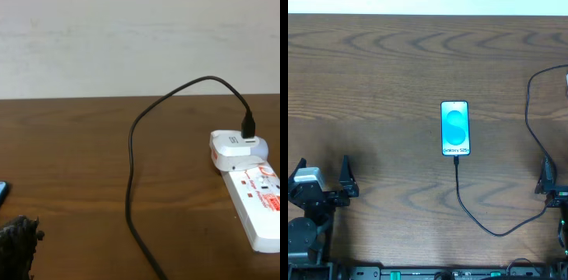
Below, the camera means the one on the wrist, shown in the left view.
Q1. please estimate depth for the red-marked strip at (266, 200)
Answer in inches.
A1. Estimated at 11.5 inches.

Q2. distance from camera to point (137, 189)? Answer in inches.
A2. 14.1 inches or so.

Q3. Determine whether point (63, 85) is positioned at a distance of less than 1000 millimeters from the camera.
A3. Yes.

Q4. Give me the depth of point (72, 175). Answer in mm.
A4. That's 391 millimeters.

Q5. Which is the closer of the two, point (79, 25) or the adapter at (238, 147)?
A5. Should be the adapter at (238, 147).

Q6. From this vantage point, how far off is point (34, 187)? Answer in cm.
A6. 37.3 centimeters or so.

